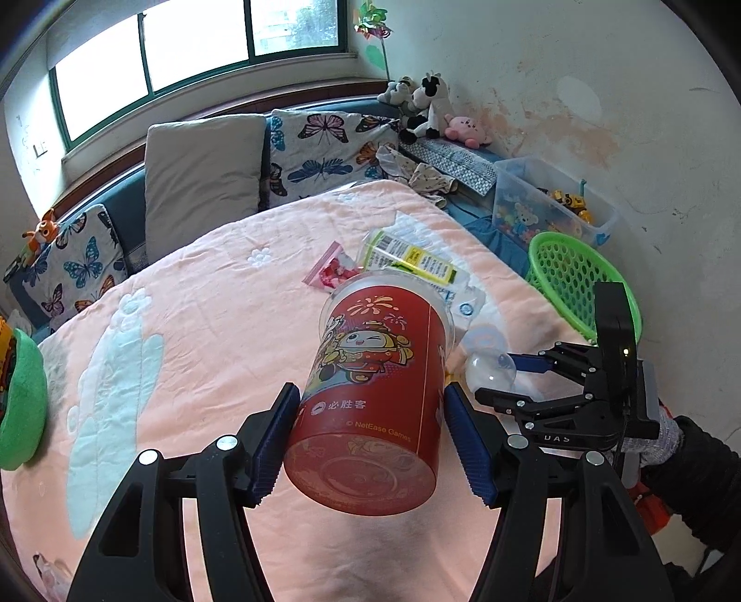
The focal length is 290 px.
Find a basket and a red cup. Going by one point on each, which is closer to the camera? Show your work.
Basket: pixel (567, 268), depth ≈ 50.3 cm
Red cup: pixel (364, 442), depth ≈ 8.2 cm
Depths: 8.2 < 50.3
Answer: red cup
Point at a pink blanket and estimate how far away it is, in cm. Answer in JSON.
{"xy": [212, 329], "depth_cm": 34.3}
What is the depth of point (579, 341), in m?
0.321
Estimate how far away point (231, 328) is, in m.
0.344
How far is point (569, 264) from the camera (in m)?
0.495
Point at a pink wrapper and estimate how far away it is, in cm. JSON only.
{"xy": [335, 266], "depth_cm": 36.8}
